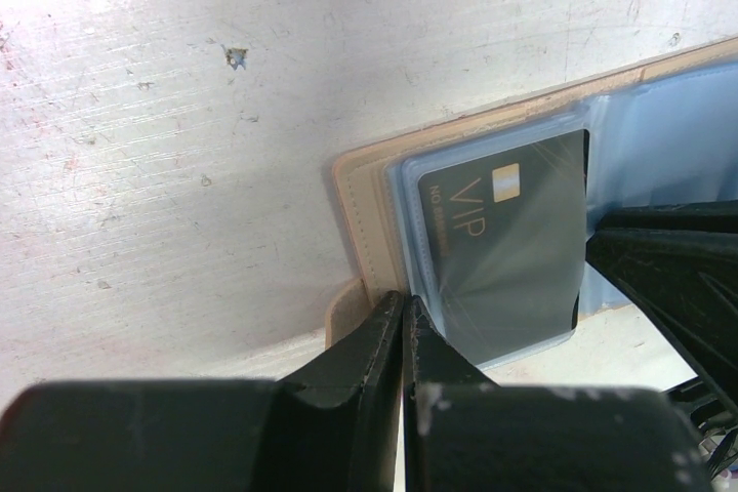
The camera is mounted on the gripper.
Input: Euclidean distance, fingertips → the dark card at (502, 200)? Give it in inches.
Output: 1.8
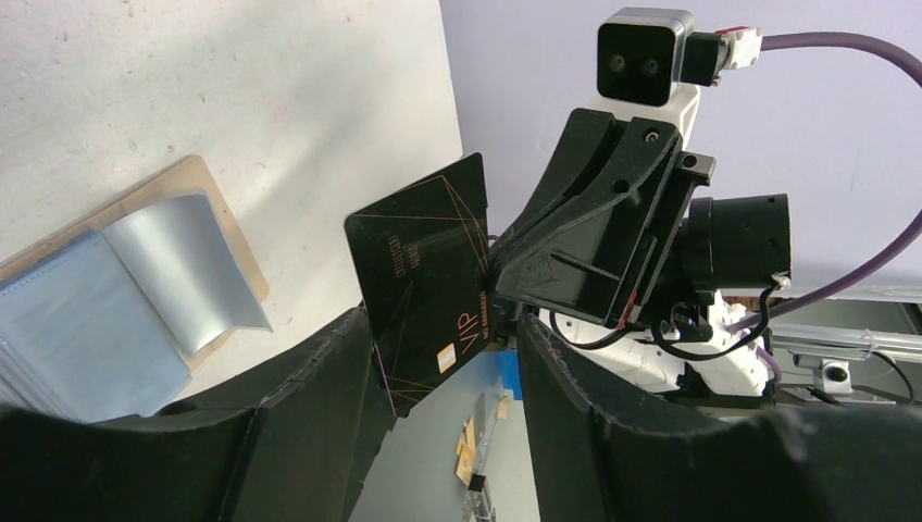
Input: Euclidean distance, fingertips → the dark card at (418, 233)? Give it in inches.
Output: 1.1
